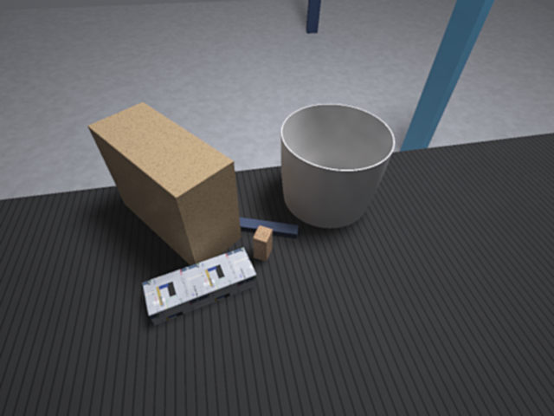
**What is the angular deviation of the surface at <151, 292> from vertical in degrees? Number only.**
90

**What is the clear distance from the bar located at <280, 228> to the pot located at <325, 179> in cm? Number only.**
2

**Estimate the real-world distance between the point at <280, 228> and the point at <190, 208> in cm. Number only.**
19

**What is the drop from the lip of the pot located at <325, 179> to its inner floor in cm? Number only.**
14

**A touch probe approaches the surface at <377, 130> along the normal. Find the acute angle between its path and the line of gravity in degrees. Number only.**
89

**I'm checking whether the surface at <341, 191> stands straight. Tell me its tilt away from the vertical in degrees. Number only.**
2

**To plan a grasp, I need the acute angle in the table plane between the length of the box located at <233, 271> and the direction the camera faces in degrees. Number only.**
64

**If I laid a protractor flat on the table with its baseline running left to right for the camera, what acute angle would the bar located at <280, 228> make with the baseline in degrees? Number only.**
9

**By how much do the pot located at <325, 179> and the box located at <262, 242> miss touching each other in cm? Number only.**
8

